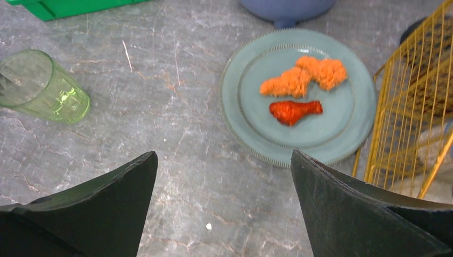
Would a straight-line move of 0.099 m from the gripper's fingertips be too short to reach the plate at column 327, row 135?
yep

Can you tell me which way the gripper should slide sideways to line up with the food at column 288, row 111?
right

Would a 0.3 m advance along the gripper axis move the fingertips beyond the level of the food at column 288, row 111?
yep

